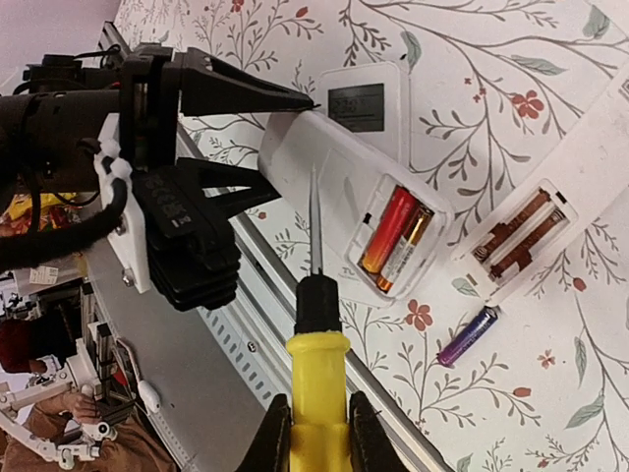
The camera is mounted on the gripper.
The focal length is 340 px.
Work out whether the loose purple battery seen at x=469, y=337 or the flowered table seen at x=491, y=59 is the more distant one.

loose purple battery

Work out whether the spot at pixel x=355, y=214 or the spot at pixel x=85, y=230 is the more distant one.

spot at pixel x=355, y=214

Work out whether the spot at pixel x=556, y=134 or the spot at pixel x=256, y=192 is the more distant one.

spot at pixel x=256, y=192

Work out whether the spot at pixel x=549, y=230 or the spot at pixel x=174, y=267 is the more distant one.

spot at pixel x=549, y=230

Let me know the depth of the spot at pixel x=206, y=96. Measure in cm.

13.9

